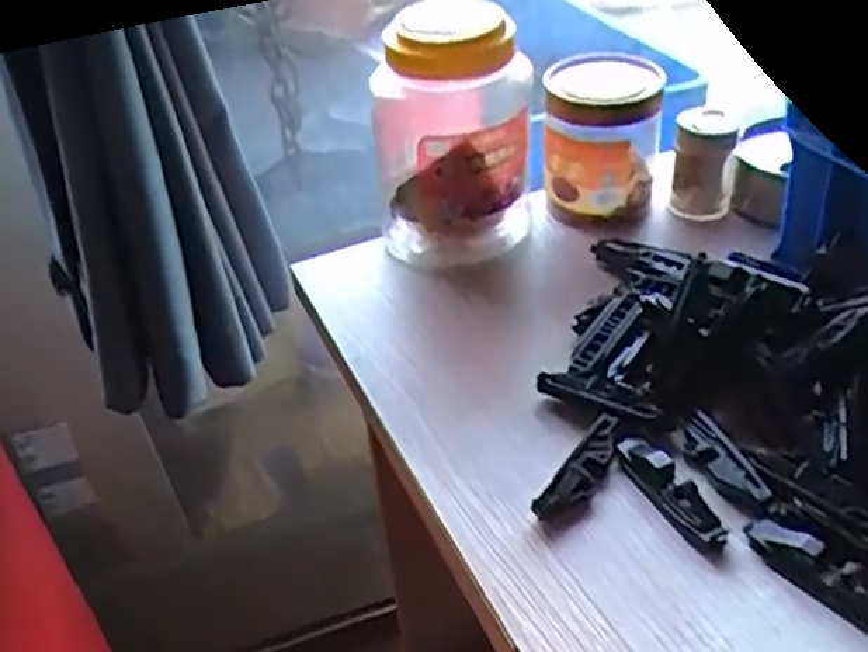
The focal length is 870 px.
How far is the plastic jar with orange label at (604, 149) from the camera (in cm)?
67.6
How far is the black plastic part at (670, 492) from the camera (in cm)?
45.4
